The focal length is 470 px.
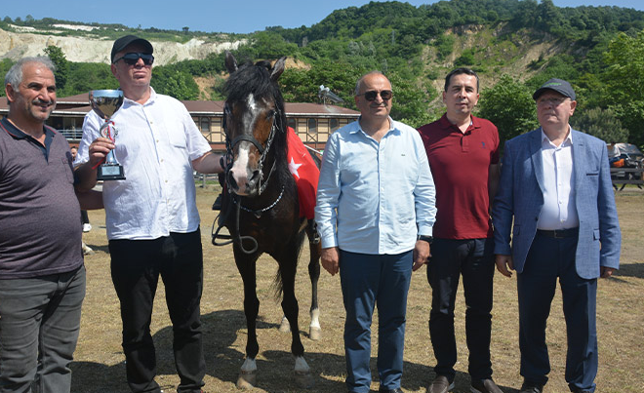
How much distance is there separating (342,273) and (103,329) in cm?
310

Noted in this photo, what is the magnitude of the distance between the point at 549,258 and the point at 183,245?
257 cm

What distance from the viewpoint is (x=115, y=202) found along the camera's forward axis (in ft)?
9.57

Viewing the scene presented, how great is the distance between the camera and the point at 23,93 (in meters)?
2.44

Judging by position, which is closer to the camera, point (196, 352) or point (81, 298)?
point (81, 298)

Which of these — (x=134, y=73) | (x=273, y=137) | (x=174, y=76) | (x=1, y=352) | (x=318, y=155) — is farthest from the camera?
(x=174, y=76)

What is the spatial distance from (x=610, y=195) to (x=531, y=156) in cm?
60

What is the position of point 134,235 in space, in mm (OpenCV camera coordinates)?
(-1169, 243, 2908)

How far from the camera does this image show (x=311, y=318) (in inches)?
203

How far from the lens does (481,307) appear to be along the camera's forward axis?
140 inches

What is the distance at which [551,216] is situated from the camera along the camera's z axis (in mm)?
3367

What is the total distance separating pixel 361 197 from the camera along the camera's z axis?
323 cm

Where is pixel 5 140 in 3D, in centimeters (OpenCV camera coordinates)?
(-161, -28, 236)

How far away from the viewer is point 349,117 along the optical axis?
4118 cm

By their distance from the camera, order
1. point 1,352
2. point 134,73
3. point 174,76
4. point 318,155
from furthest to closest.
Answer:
1. point 174,76
2. point 318,155
3. point 134,73
4. point 1,352

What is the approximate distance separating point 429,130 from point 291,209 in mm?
1274

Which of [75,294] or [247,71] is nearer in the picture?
[75,294]

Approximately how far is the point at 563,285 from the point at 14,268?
3.52 m

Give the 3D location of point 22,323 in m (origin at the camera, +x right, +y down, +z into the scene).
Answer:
(-1.55, 0.66, 2.41)

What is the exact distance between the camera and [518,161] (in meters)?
3.50

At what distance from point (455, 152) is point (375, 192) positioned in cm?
73

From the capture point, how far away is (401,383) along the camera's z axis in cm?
382

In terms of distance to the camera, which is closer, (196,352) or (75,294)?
(75,294)
